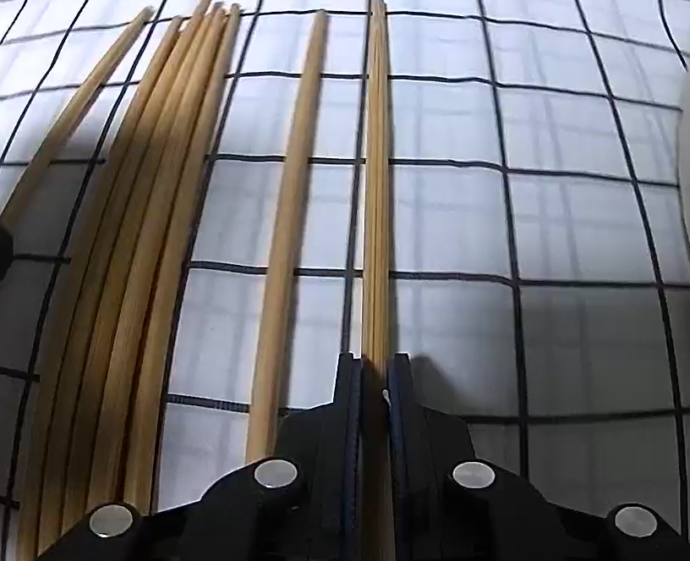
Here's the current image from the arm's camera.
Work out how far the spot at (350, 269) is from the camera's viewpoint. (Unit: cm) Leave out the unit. 14
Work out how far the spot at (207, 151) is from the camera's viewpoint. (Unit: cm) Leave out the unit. 16
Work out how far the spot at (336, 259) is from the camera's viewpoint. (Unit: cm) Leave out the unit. 14
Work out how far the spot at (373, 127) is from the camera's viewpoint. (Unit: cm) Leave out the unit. 16
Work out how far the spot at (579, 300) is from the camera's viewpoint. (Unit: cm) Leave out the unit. 14
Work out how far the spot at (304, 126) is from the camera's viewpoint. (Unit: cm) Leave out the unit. 16
